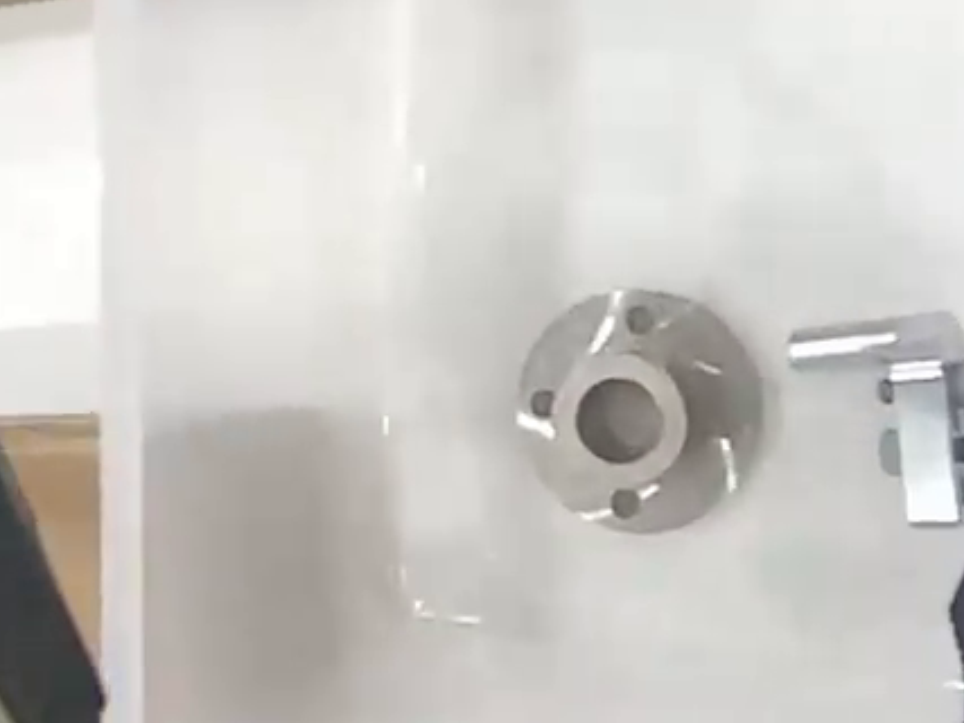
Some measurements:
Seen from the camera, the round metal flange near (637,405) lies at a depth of 23.3 centimeters.
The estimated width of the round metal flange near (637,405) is 5.3 centimeters.
